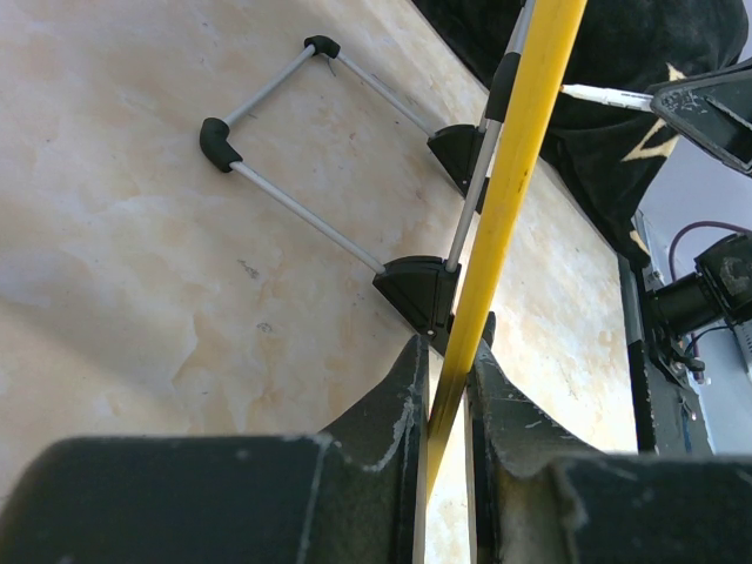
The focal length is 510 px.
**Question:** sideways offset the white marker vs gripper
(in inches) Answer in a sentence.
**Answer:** Laterally, the white marker lies away from the gripper tips by 4.2 inches right.

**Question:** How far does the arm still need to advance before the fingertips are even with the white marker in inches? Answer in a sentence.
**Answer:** The white marker lies ahead of the gripper tips, along the gripper axis, by 9.0 inches.

